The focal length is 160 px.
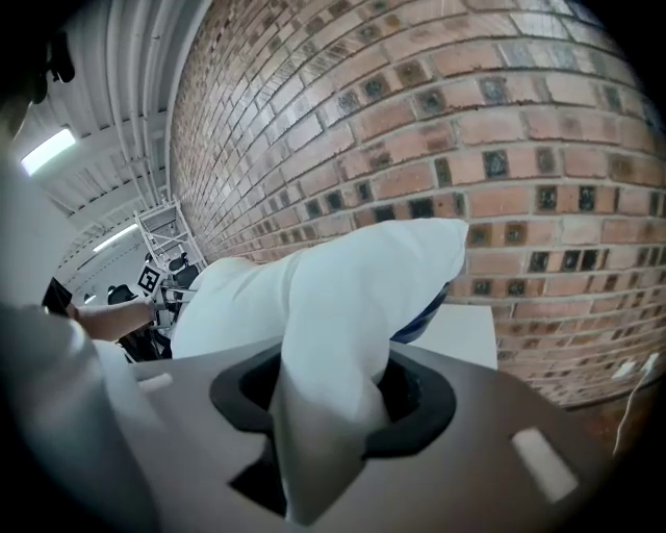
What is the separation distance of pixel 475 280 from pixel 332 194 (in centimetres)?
37.5

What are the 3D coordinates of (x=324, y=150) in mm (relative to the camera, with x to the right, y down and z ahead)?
(-22, -250, 311)

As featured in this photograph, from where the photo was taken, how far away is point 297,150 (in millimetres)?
345

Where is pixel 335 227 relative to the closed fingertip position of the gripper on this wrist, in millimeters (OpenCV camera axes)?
(11, -143, 300)

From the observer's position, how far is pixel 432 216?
0.26 meters

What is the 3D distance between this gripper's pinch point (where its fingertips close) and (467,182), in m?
0.31

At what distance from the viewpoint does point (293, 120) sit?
0.30 m

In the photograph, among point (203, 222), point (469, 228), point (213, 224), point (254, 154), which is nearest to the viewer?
point (469, 228)

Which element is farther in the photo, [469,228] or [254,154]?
[254,154]

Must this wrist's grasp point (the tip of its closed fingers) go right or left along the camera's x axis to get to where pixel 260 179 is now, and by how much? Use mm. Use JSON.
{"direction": "left", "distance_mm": 242}

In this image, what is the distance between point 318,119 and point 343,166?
0.407ft

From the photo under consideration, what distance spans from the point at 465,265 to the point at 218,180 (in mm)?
1032

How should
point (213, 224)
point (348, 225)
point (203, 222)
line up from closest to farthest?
point (348, 225) → point (213, 224) → point (203, 222)

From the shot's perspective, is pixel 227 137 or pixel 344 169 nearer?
pixel 344 169

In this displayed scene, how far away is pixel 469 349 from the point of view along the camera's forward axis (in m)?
0.22

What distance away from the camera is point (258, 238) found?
673mm

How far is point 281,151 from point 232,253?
0.89 m

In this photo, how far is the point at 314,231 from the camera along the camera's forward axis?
1.498 ft

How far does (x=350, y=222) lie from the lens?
374mm

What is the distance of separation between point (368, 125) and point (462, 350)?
1.528 feet

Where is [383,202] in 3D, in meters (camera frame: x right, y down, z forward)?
(0.102, -0.122, 0.305)

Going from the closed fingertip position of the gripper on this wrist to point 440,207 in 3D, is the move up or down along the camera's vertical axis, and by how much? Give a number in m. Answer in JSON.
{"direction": "up", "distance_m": 0.152}

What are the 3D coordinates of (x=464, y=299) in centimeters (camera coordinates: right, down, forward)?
(30.0, 8.7, 29.6)

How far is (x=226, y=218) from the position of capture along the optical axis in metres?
0.79

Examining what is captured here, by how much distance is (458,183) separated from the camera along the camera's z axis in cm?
21.0

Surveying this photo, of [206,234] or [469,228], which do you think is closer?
[469,228]
